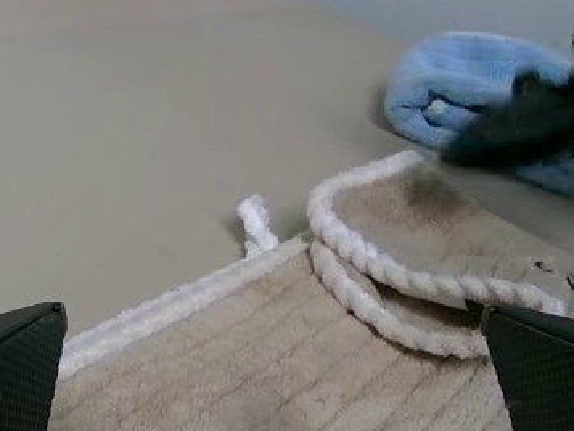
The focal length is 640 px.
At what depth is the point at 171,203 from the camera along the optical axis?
0.297 m

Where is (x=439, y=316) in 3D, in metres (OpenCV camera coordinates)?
(0.059, 0.040, 0.254)

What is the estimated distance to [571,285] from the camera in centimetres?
28.6

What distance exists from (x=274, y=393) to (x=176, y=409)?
0.106 ft

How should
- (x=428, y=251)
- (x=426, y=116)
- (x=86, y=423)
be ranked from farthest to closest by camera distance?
(x=426, y=116)
(x=428, y=251)
(x=86, y=423)

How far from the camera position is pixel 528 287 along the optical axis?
0.871 feet

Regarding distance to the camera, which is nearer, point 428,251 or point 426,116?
point 428,251

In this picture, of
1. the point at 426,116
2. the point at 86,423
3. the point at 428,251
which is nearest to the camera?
the point at 86,423

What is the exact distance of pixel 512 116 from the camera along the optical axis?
298mm

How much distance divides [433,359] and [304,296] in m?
0.052

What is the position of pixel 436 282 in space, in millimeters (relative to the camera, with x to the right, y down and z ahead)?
(57, 26, 252)

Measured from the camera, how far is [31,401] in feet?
0.272

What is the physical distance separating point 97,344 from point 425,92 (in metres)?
0.358

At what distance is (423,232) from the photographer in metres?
0.313

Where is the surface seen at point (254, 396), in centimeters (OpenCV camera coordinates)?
(-1.0, 5.6, 19.4)

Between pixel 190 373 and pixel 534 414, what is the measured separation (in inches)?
4.90

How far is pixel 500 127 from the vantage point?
0.291 m

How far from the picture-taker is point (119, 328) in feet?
0.675

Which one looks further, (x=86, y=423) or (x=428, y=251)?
(x=428, y=251)

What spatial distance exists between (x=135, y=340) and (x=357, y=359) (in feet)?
0.252

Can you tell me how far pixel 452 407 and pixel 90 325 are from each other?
125mm

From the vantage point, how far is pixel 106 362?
0.191 metres
